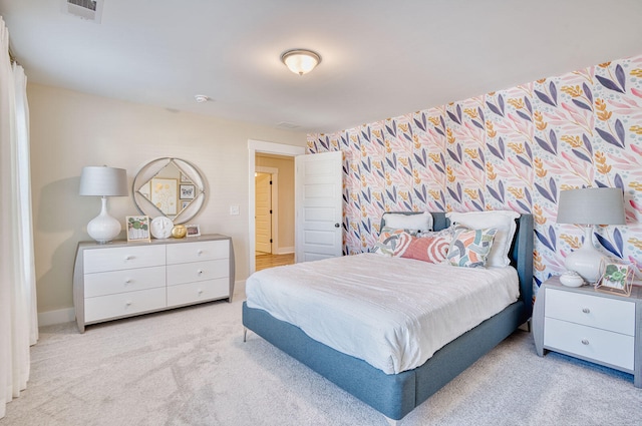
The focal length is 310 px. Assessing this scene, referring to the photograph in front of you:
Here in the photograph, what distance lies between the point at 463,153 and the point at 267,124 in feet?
8.77

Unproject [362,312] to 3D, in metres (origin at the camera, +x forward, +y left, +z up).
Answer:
(1.74, -0.23, -0.56)

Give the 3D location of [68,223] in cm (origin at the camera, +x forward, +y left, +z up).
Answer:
(322, 261, -10)

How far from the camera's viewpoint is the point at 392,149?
4.21 metres

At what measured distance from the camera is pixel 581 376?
2184 millimetres

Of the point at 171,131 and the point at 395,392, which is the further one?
the point at 171,131

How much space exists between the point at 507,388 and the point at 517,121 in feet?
7.97

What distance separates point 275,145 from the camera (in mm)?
4730

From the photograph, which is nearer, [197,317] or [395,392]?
[395,392]

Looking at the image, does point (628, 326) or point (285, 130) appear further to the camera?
point (285, 130)

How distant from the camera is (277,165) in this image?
7.59 metres

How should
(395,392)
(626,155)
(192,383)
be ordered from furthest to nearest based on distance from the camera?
1. (626,155)
2. (192,383)
3. (395,392)

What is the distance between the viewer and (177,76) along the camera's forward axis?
2.82 m

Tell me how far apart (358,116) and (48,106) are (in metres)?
3.38

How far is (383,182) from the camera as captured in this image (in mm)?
4344

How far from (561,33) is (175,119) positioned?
152 inches

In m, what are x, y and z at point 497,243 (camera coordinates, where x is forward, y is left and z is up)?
(2.92, -1.66, -0.28)

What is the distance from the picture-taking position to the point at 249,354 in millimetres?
2482

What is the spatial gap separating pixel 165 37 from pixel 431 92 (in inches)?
97.7

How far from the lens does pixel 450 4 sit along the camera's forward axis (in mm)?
1797

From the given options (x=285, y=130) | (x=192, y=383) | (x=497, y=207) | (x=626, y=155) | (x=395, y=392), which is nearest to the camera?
(x=395, y=392)

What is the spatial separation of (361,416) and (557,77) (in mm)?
3236

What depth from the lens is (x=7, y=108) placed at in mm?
1857
